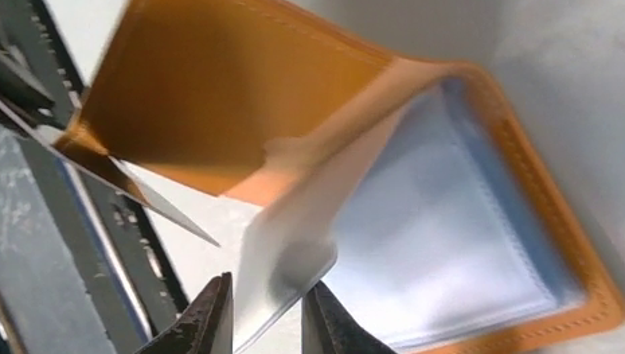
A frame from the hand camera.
The depth of the wallet @ 235,88 is 147 mm.
Between the wallet @ 235,88 and the spot at 487,263, the distance is 79 mm.
From where the picture was taken, the spot at 487,263 is about 153 mm away.
